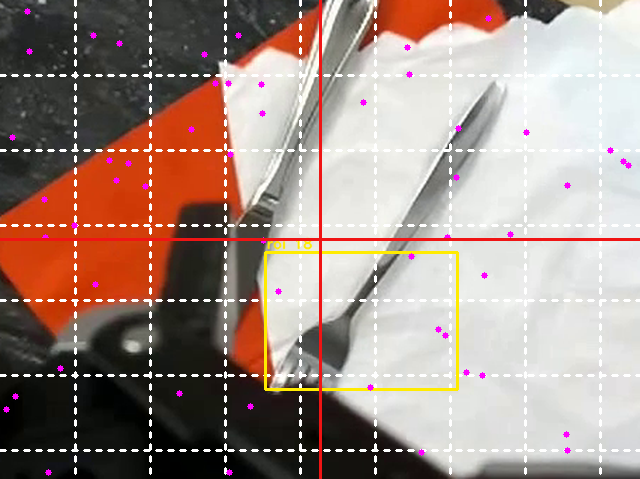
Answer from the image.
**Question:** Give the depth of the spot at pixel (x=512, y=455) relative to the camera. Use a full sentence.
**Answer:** The spot at pixel (x=512, y=455) appears at a camera distance of 0.506 m.

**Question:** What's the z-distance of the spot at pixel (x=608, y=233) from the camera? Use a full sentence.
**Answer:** Measured from the camera, the spot at pixel (x=608, y=233) is 0.467 m away.

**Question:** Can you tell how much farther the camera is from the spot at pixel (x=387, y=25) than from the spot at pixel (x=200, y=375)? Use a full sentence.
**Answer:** The depth gap between the spot at pixel (x=200, y=375) and the farther spot at pixel (x=387, y=25) is 0.327 m.

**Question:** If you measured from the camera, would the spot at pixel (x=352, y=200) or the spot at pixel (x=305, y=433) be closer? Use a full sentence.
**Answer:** Between the spot at pixel (x=352, y=200) and the spot at pixel (x=305, y=433), the one that comes first in depth is the spot at pixel (x=305, y=433).

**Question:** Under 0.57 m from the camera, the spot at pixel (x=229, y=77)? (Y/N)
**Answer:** Y

